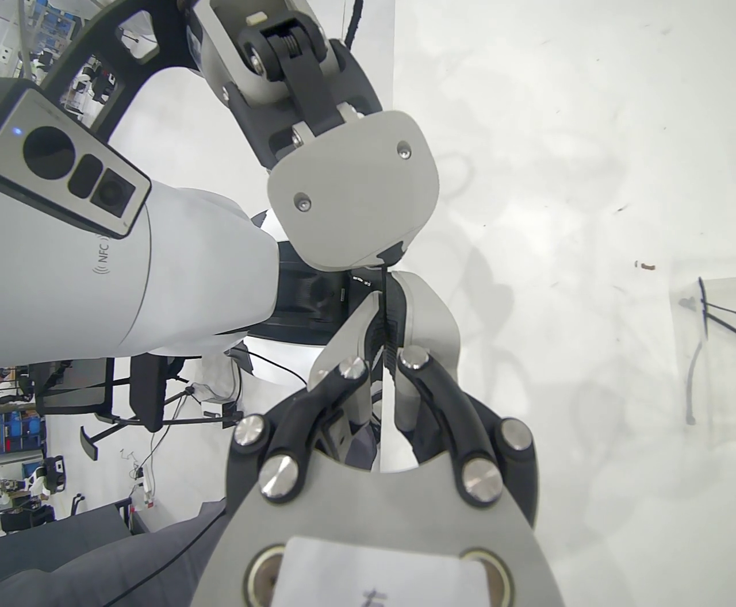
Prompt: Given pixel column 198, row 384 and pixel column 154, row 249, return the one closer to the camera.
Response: pixel column 154, row 249

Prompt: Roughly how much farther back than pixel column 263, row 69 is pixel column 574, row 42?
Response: about 4.8 in

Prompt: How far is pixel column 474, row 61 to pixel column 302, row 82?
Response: about 10.0 in

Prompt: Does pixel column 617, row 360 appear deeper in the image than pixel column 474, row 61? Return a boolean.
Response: false

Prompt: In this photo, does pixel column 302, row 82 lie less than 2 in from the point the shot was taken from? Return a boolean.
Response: false

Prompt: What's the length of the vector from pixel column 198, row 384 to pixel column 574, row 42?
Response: about 83.7 in

